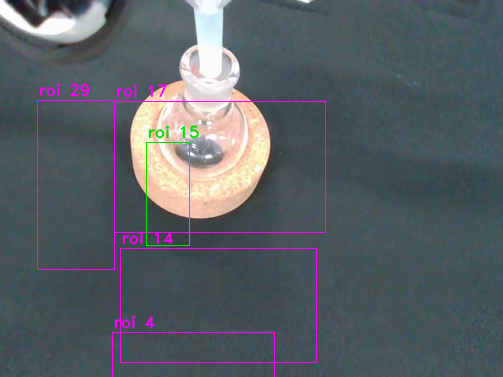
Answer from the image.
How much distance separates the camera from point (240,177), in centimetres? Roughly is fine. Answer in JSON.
{"value_cm": 26}

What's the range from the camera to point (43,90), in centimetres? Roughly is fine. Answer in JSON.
{"value_cm": 30}

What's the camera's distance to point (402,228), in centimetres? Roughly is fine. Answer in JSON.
{"value_cm": 30}

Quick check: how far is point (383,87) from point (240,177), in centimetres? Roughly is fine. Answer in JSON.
{"value_cm": 15}

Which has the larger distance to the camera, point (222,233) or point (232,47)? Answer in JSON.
{"value": "point (232,47)"}

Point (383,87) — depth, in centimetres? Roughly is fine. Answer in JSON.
{"value_cm": 35}

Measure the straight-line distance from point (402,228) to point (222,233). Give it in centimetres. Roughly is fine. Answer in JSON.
{"value_cm": 11}

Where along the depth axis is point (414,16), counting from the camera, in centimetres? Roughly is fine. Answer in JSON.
{"value_cm": 38}

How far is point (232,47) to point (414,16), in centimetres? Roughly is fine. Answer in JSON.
{"value_cm": 15}

